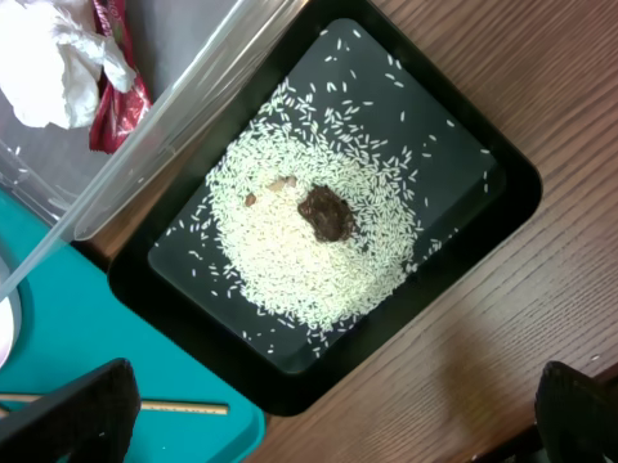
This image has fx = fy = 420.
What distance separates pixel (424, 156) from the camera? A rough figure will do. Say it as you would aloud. Two hundred ninety-one millimetres.
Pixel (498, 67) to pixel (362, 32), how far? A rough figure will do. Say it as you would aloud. Ninety-three millimetres.
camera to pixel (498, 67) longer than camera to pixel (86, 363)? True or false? False.
